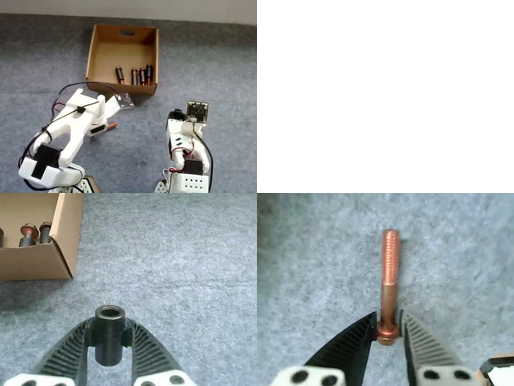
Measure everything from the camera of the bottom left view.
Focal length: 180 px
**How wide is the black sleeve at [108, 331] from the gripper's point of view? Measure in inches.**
0.8 inches

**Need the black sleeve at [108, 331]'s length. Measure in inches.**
1.5 inches

